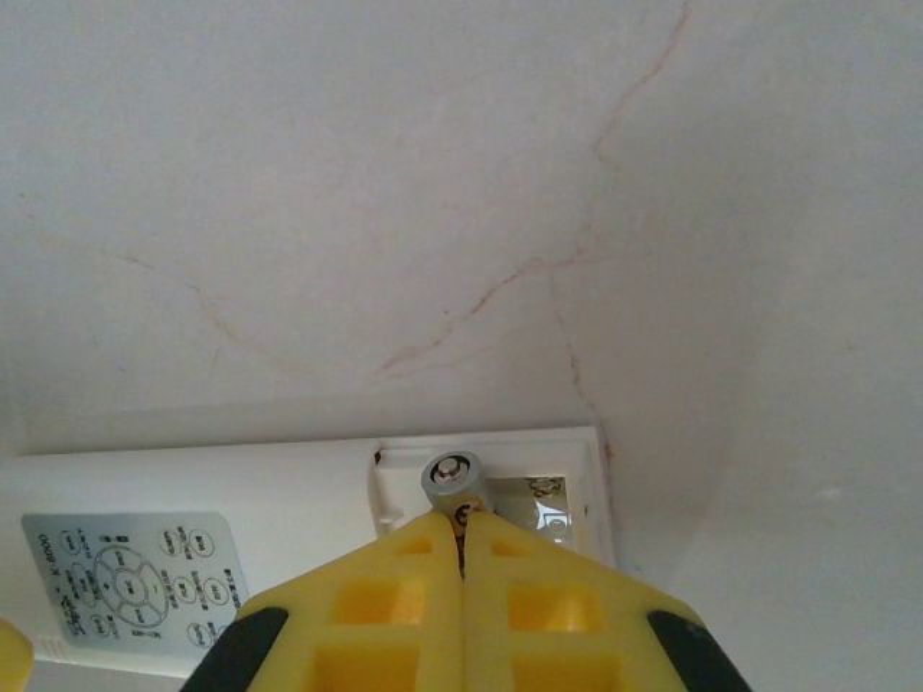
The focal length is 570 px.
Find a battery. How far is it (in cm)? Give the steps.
Position in the image: (453, 479)
Opposite edges: (435, 457), (478, 510)
Span in the image = √((478 − 435)² + (510 − 457)²) = 68 px
True span ≈ 1.1 cm
Depth = focal length × true span ÷ span in the image = 570 × 1.1 ÷ 68 = 9.2 cm
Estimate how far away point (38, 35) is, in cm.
11.4
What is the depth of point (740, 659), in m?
0.101
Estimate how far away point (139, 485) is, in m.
0.117
